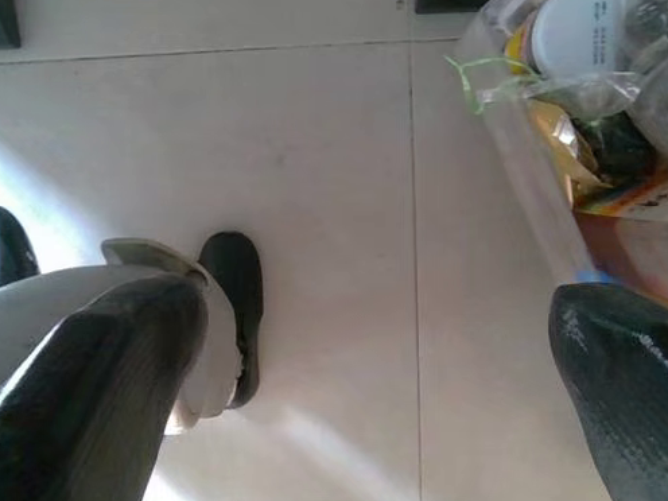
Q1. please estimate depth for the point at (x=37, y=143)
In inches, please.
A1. 24.6

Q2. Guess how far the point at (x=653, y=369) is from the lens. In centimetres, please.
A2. 6.9

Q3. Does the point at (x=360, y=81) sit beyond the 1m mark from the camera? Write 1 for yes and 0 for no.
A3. 0

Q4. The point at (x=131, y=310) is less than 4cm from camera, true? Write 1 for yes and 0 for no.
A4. 0

